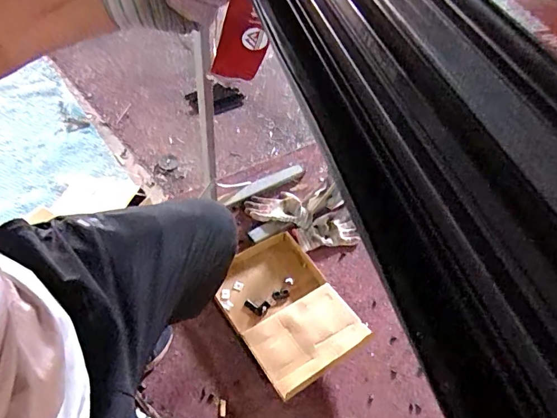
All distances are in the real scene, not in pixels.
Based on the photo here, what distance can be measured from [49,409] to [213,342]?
69.6 cm

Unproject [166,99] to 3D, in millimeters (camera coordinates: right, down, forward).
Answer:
(-403, -397, 1588)

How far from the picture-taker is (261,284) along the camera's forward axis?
112.9 centimetres

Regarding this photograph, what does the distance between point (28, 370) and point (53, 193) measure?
3.485ft

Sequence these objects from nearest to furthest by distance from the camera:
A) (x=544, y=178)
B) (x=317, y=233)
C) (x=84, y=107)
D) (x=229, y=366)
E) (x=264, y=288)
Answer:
(x=544, y=178)
(x=229, y=366)
(x=264, y=288)
(x=317, y=233)
(x=84, y=107)

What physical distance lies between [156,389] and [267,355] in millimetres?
245

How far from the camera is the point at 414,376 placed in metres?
1.008

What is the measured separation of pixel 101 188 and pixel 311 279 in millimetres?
668

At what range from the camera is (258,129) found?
1543mm

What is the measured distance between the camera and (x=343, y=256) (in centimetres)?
120.3

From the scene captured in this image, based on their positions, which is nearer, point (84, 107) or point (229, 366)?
point (229, 366)

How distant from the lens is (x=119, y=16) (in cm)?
39.2

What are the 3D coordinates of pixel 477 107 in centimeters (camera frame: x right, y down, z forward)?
(5.9, -3.0, 13.1)

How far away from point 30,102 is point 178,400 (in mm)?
1204

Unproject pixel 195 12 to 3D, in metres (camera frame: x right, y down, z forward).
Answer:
(-0.074, -0.175, 0.391)

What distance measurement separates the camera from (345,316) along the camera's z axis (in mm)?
1039

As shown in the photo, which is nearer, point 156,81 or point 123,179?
point 123,179

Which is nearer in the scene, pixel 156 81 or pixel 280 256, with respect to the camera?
pixel 280 256

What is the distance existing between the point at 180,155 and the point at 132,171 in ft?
0.516

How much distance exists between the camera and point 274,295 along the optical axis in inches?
43.53

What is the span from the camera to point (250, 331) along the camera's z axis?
1.023 metres

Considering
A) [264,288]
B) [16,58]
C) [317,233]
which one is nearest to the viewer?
[16,58]

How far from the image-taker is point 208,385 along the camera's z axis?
3.154 ft
